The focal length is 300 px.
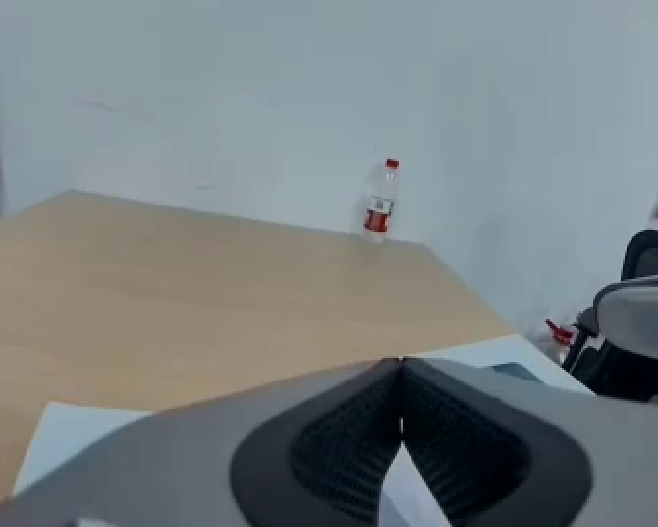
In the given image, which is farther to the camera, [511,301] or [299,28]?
[511,301]

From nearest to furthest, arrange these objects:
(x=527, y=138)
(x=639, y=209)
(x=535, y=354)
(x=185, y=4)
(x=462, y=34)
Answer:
(x=535, y=354) → (x=185, y=4) → (x=462, y=34) → (x=527, y=138) → (x=639, y=209)

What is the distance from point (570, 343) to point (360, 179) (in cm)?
109.8

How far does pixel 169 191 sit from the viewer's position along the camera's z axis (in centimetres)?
72.0

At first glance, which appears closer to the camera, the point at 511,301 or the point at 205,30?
the point at 205,30

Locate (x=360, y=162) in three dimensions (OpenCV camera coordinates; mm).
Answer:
(76, -263, 741)

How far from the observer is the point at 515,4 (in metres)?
0.560

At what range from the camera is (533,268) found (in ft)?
3.202

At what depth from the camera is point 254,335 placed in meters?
0.393

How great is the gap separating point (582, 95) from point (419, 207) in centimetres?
77.3

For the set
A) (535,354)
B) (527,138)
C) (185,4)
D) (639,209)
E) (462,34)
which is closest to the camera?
(535,354)

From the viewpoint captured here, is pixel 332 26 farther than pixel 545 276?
No

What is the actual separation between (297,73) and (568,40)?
0.925m

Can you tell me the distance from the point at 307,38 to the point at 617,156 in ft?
4.287

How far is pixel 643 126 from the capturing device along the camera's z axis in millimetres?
769

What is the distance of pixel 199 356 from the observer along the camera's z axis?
1.113ft

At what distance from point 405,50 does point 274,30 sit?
33.3 cm

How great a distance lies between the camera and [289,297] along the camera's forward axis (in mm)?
490

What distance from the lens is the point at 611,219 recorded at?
0.948 m

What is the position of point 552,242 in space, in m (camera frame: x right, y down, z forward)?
(0.865, -0.057, 0.942)

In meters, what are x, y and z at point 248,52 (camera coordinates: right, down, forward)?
(-0.212, -0.477, 0.596)

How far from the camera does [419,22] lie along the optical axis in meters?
0.587

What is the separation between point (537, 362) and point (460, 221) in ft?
2.036
